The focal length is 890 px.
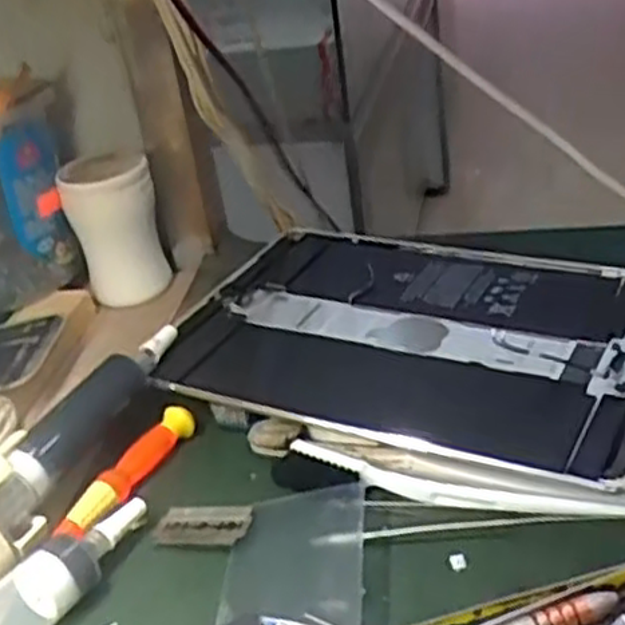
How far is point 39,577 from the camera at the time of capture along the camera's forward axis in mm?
333

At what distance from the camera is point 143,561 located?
1.174 feet

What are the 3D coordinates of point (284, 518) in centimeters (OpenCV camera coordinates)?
(-1.1, 8.5, 36.4)

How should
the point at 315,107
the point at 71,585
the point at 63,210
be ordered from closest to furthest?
the point at 71,585, the point at 63,210, the point at 315,107

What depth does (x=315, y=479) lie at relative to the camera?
37.5 centimetres

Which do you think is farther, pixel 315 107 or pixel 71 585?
pixel 315 107

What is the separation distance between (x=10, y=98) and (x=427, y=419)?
0.283 metres

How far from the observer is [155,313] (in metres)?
0.541

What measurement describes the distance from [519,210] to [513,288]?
0.873 meters

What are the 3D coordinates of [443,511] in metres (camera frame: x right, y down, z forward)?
(0.052, 0.079, 0.350)

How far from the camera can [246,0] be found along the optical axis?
1.223 meters

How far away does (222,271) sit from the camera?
1.824ft

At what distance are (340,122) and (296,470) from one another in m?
0.864

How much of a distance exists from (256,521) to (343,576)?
1.94 inches

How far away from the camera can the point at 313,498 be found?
366 millimetres

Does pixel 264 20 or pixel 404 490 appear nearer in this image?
pixel 404 490

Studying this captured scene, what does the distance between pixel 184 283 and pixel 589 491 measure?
1.020ft

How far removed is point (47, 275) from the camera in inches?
20.88

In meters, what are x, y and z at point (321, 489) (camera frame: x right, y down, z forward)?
(0.004, 0.074, 0.369)

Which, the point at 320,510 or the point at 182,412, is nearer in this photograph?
the point at 320,510

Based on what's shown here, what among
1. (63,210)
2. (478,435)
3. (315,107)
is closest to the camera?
(478,435)

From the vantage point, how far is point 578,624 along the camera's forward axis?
0.965 feet

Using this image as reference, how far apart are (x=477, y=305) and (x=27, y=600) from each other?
0.832 ft
